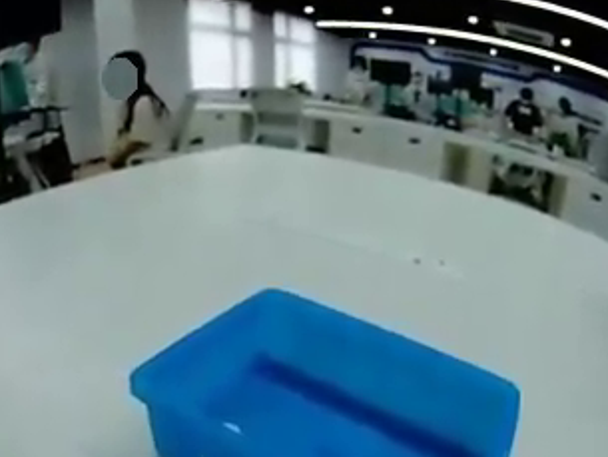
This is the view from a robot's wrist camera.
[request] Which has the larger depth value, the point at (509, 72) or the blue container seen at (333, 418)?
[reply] The point at (509, 72).
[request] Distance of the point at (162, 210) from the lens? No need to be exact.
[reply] 580 millimeters.
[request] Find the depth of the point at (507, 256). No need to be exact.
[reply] 540 millimeters.
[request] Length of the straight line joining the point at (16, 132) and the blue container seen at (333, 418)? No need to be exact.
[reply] 2378 millimeters.
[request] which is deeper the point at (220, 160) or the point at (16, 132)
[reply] The point at (16, 132).
